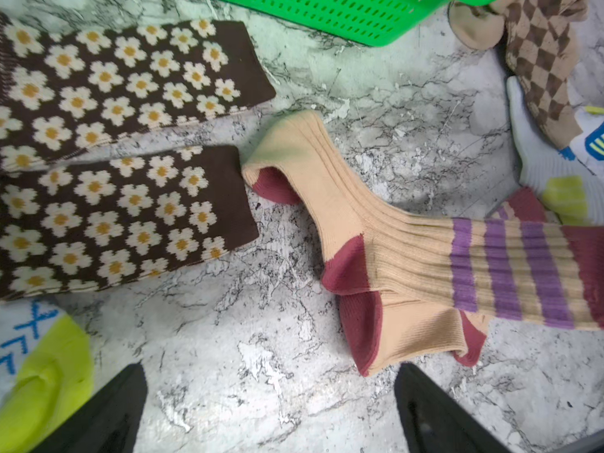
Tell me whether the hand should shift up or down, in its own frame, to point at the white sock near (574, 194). down
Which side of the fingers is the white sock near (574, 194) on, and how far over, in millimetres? right: 340 millimetres
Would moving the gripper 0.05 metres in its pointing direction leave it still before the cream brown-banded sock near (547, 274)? yes
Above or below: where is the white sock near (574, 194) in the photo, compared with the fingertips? above
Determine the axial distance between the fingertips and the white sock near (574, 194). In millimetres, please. 219 millimetres
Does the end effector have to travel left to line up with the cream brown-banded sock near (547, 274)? no
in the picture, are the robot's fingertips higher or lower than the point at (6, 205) lower
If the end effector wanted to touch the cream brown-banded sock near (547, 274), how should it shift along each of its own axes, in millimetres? right: 186 millimetres; down: 22 millimetres; forward: 84 millimetres
